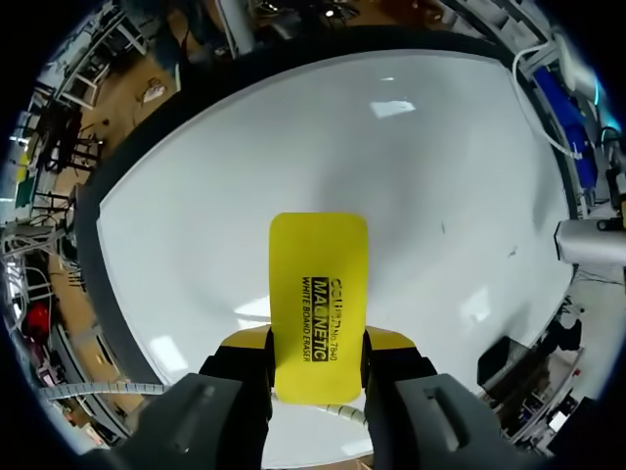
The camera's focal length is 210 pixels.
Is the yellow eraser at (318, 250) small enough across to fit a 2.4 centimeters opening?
No.
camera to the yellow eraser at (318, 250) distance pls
9 centimeters.
